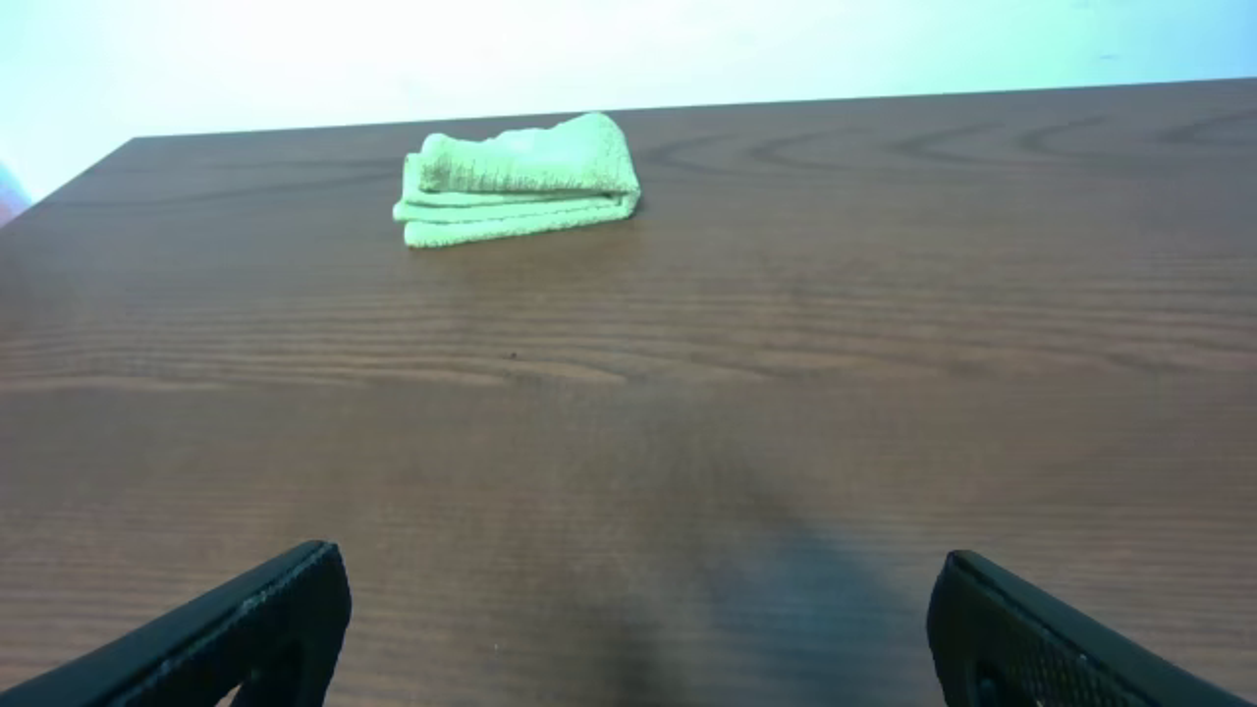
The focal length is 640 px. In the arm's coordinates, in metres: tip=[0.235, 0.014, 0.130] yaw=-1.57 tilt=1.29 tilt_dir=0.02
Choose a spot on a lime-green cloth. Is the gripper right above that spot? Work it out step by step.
Lime-green cloth: pixel (525, 183)
Spot straight below the gripper: below the image
Gap right in the image ≈ -0.080 m
Gap up in the image ≈ 0.338 m
Image right, in the arm's axes = (cos(yaw), sin(yaw)) = (cos(-1.57), sin(-1.57)) = (0.001, -1.000)
Image up, in the arm's axes = (-sin(yaw), cos(yaw)) = (1.000, 0.001)
Move = gap right × image right + gap up × image up = -0.080 × (0.001, -1.000) + 0.338 × (1.000, 0.001) = (0.338, 0.080) m
Target = tip + move = (0.235, 0.014) + (0.338, 0.080) = (0.573, 0.094) m
Distance to move = √(0.338² + 0.080²) = 0.347 m
Lined up (within 0.02 m)? 0.347 ≥ 0.02, so no
